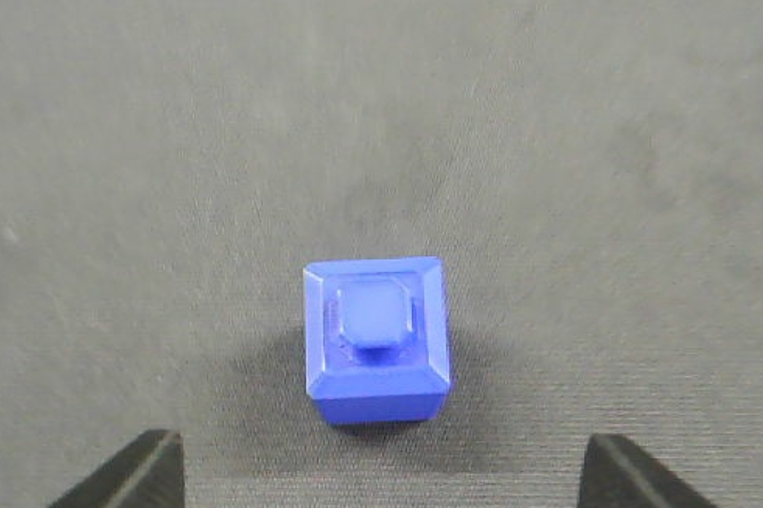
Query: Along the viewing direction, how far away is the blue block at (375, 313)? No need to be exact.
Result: 0.24 meters
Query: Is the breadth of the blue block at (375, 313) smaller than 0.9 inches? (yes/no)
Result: no
